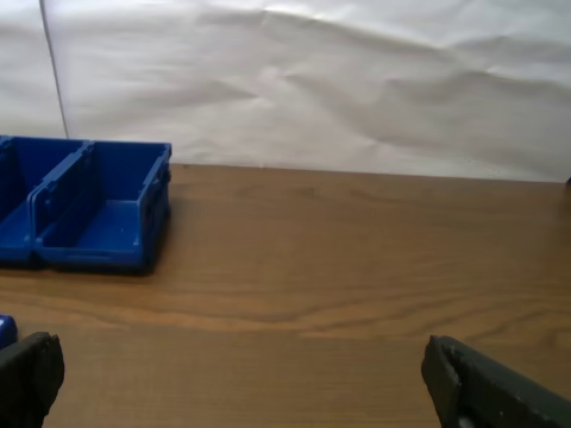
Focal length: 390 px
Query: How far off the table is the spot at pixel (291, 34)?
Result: About 19.8 cm
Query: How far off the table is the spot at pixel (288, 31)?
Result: About 20.1 cm
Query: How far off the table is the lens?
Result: About 24.8 cm
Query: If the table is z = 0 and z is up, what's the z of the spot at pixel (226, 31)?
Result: About 19.7 cm
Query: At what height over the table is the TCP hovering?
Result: About 17.1 cm
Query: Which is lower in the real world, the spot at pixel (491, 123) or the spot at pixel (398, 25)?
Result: The spot at pixel (491, 123)
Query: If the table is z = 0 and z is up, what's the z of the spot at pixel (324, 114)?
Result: About 9.3 cm
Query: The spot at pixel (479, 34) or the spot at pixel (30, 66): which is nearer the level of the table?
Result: The spot at pixel (30, 66)
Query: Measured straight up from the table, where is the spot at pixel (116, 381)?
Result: About 0.0 cm
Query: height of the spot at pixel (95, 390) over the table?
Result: About 0.0 cm
